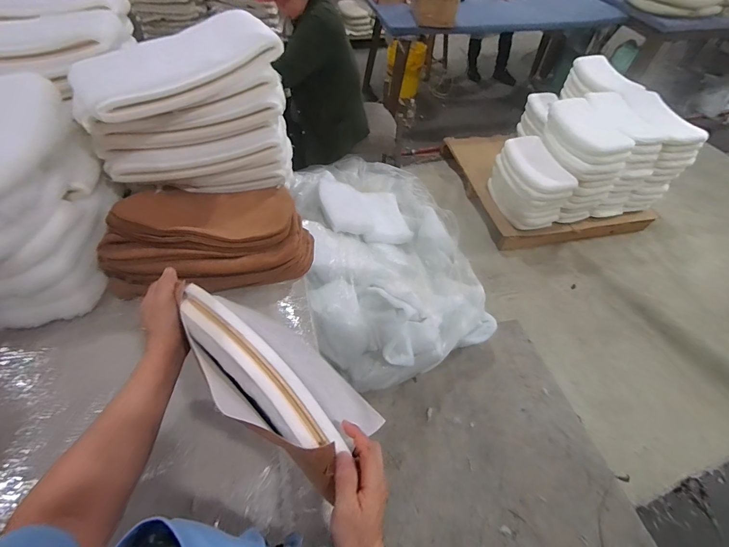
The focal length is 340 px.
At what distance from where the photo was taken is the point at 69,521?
0.353 meters

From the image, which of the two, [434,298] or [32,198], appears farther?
[434,298]

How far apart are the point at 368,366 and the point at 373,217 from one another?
72.6cm

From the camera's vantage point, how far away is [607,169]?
65.28 inches

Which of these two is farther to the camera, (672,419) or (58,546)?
(672,419)

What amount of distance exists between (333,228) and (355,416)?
1030mm

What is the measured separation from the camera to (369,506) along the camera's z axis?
407mm

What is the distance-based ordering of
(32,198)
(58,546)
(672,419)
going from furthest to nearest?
1. (672,419)
2. (32,198)
3. (58,546)

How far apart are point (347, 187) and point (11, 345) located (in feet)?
4.127

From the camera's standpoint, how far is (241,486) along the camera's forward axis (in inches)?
25.24

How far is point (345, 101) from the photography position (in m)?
1.613

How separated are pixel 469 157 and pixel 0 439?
2.450 m

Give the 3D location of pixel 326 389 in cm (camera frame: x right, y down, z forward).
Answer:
(-6.0, 18.1, 53.8)

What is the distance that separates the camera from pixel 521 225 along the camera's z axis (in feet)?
6.033

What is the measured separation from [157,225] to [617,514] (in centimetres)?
179.0

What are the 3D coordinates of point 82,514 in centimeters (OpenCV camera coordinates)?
(-29.5, 25.1, 36.0)

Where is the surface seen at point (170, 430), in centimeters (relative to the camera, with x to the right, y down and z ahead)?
(-38.2, 31.0, 67.9)

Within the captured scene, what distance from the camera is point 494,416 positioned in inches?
56.27

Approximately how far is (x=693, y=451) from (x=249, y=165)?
6.478 ft

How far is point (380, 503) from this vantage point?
0.417 meters

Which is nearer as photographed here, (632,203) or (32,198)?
(32,198)

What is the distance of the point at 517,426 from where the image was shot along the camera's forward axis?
1420mm

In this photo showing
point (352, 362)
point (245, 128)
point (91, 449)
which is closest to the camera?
point (91, 449)
